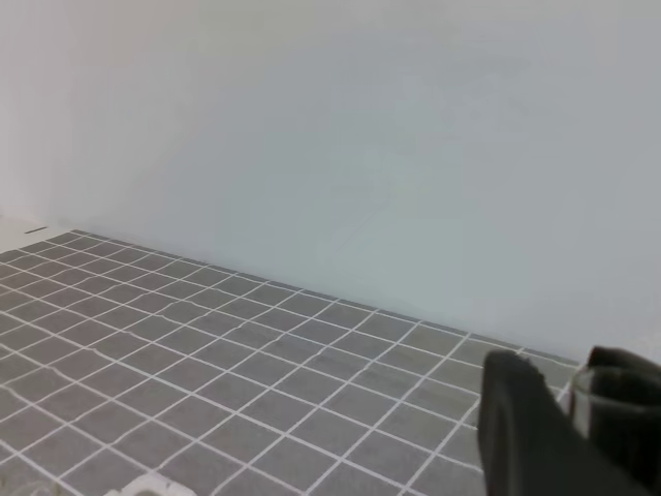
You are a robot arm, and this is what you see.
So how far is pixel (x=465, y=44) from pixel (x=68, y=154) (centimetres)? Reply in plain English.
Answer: Looks like 59.5 centimeters.
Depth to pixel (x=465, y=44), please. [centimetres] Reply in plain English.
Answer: It's roughly 50.5 centimeters from the lens.
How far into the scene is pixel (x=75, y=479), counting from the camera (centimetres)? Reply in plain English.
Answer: The depth is 40.6 centimeters.
